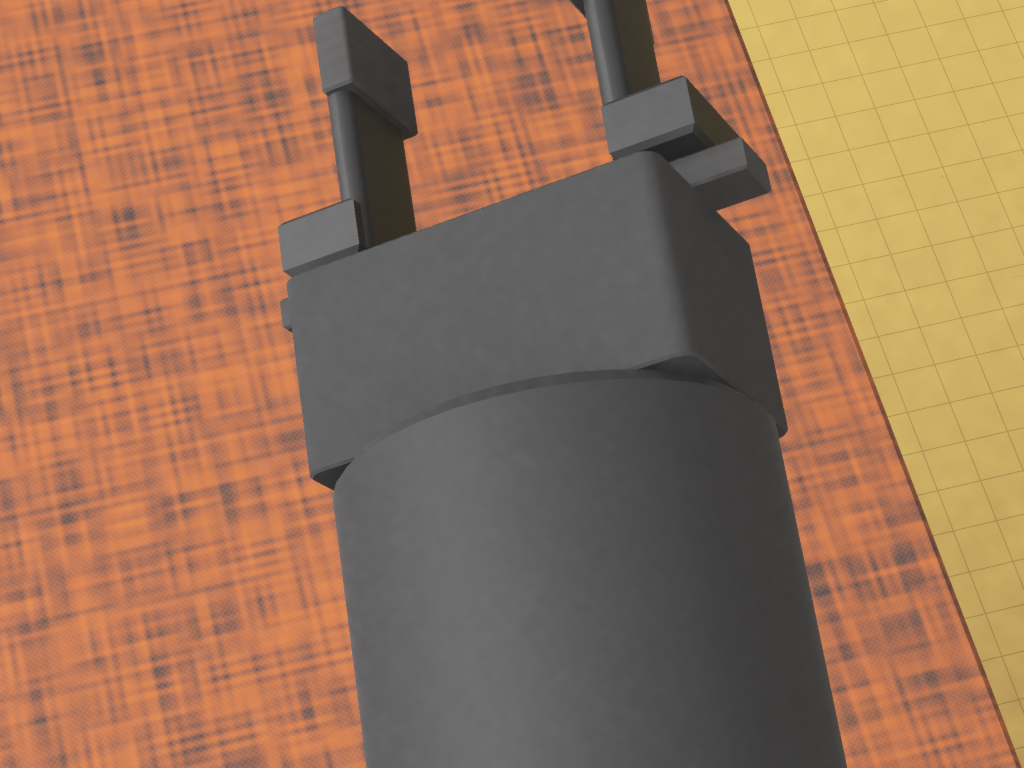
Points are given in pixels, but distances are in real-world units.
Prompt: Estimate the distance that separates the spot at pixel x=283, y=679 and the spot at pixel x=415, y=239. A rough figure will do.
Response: 0.28 m

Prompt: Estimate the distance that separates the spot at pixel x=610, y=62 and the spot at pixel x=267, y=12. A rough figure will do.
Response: 0.38 m

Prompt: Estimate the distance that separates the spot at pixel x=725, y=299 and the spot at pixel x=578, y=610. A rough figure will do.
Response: 0.07 m

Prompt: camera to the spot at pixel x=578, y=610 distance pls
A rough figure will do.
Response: 0.34 m

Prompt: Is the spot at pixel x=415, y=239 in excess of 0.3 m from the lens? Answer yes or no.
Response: Yes

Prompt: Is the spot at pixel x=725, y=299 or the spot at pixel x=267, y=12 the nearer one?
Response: The spot at pixel x=725, y=299

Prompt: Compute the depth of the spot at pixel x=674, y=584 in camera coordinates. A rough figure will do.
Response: 0.34 m

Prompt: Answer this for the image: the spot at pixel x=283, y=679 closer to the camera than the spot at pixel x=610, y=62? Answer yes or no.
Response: No

